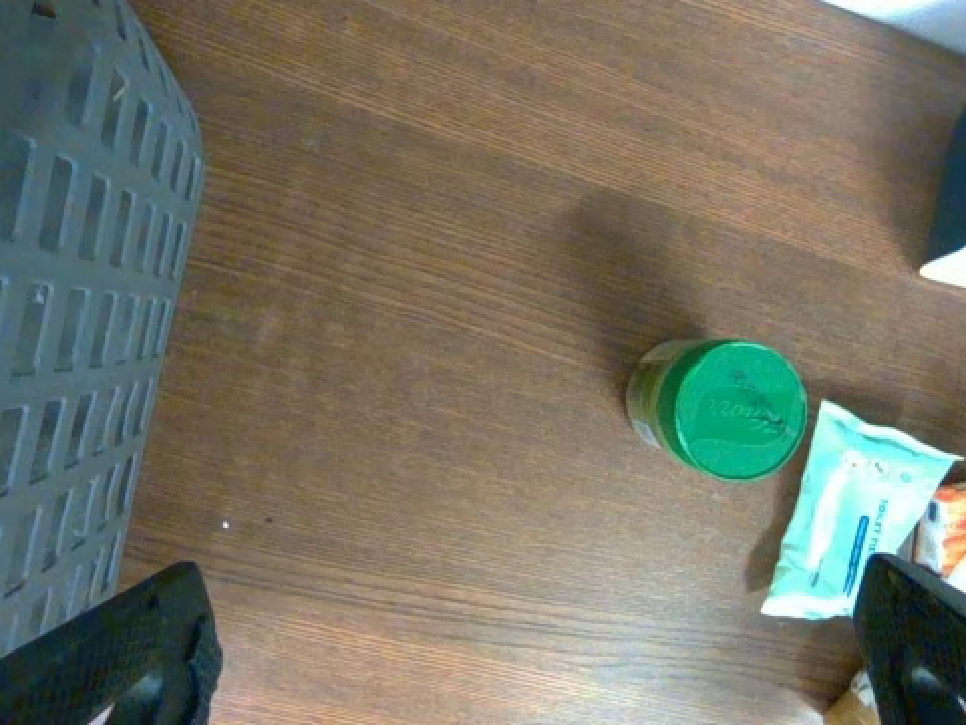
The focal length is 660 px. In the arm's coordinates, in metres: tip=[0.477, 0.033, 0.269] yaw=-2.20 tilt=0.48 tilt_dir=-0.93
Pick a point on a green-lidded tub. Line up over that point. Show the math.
Green-lidded tub: at (713, 389)
Going straight down, the gripper lands at: (463, 423)
Error right in the image ≈ 0.110 m
Error up in the image ≈ 0.023 m
Image right, in the arm's axes = (cos(yaw), sin(yaw)) = (cos(-2.20), sin(-2.20)) = (-0.589, -0.808)
Image up, in the arm's axes = (-sin(yaw), cos(yaw)) = (0.808, -0.589)
Move = error right × image right + error up × image up = 0.110 × (-0.589, -0.808) + 0.023 × (0.808, -0.589) = (-0.046, -0.102) m
New position = tip + move = (0.477, 0.033) + (-0.046, -0.102) = (0.431, -0.069) m
Length of the move = √((-0.046)² + (-0.102)²) = 0.112 m
Lined up already (within 0.02 m)? 0.112 ≥ 0.02, so no
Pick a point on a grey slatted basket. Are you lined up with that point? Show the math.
Grey slatted basket: at (47, 137)
Going straight down, the gripper lands at: (463, 423)
Error right in the image ≈ -0.121 m
Error up in the image ≈ 0.095 m
Image right, in the arm's axes = (cos(yaw), sin(yaw)) = (cos(-2.20), sin(-2.20)) = (-0.589, -0.808)
Image up, in the arm's axes = (-sin(yaw), cos(yaw)) = (0.808, -0.589)
Move = error right × image right + error up × image up = -0.121 × (-0.589, -0.808) + 0.095 × (0.808, -0.589) = (0.148, 0.042) m
New position = tip + move = (0.477, 0.033) + (0.148, 0.042) = (0.625, 0.075) m
Length of the move = √(0.148² + 0.042²) = 0.154 m
Lined up (within 0.02 m)? 0.154 ≥ 0.02, so no
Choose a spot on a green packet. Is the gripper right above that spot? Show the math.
Green packet: at (874, 472)
Going straight down, the gripper lands at: (463, 423)
Error right in the image ≈ 0.234 m
Error up in the image ≈ -0.028 m
Image right, in the arm's axes = (cos(yaw), sin(yaw)) = (cos(-2.20), sin(-2.20)) = (-0.589, -0.808)
Image up, in the arm's axes = (-sin(yaw), cos(yaw)) = (0.808, -0.589)
Move = error right × image right + error up × image up = 0.234 × (-0.589, -0.808) + (-0.028) × (0.808, -0.589) = (-0.160, -0.173) m
New position = tip + move = (0.477, 0.033) + (-0.160, -0.173) = (0.317, -0.140) m
Length of the move = √((-0.160)² + (-0.173)²) = 0.236 m
Lined up (within 0.02 m)? 0.236 ≥ 0.02, so no
